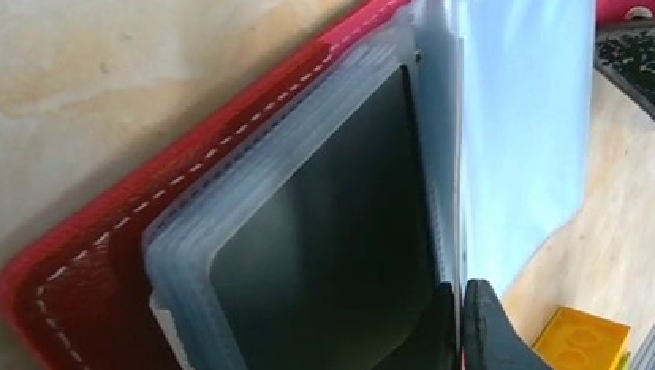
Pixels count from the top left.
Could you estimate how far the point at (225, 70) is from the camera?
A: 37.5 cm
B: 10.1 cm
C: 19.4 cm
B
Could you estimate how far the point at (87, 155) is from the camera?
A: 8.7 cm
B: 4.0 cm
A
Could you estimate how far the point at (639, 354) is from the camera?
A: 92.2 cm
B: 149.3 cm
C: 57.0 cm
C
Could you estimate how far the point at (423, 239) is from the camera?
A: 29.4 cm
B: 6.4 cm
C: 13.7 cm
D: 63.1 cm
C
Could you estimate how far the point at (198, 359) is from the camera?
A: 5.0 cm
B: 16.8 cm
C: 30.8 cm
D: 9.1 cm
D
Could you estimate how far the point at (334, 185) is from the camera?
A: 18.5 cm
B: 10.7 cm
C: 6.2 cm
B
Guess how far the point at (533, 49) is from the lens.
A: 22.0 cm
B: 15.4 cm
B
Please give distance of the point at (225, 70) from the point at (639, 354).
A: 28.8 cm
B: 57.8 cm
B
